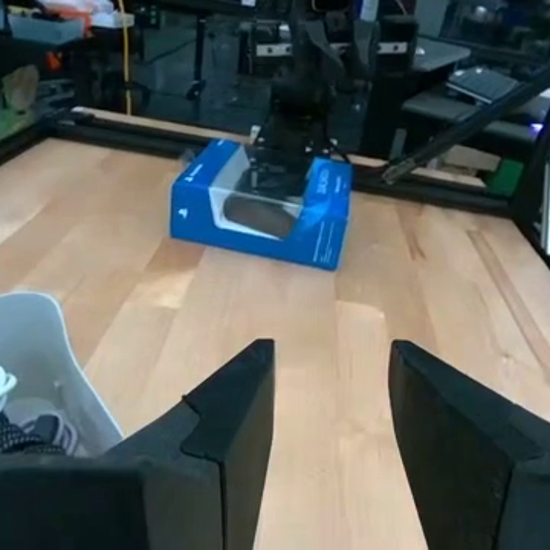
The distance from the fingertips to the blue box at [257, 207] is 44 centimetres.
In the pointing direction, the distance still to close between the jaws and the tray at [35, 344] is 18 centimetres.
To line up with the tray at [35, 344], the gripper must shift left.
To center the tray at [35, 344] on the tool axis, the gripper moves 17 centimetres to the left and 9 centimetres down.
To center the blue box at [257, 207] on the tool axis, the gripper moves 4 centimetres to the left and 5 centimetres down.
